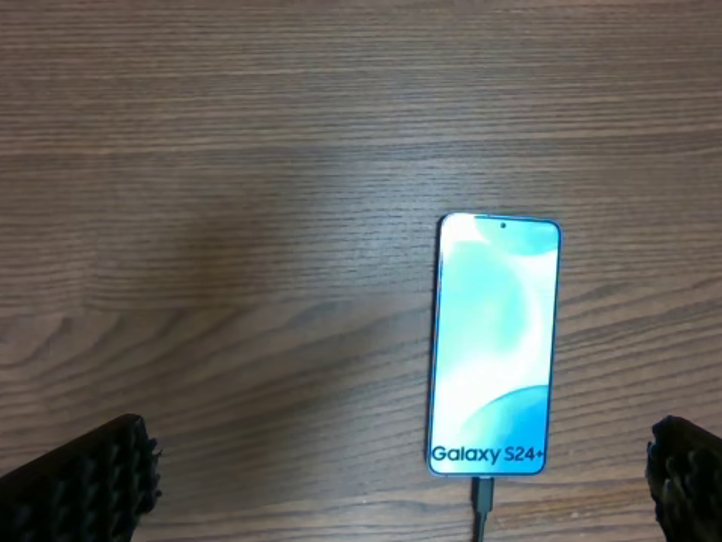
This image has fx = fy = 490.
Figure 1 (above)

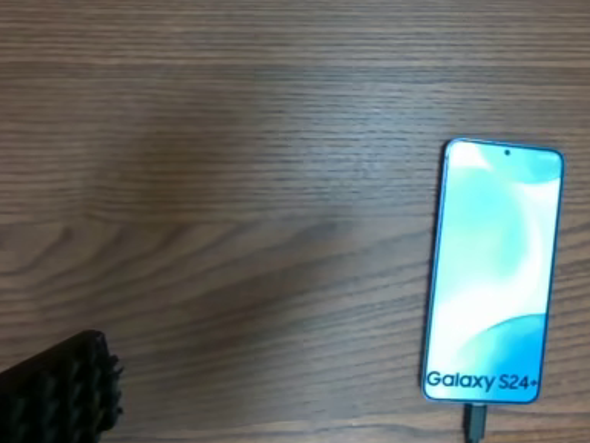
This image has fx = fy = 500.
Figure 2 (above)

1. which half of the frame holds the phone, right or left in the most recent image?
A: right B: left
A
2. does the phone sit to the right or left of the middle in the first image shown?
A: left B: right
B
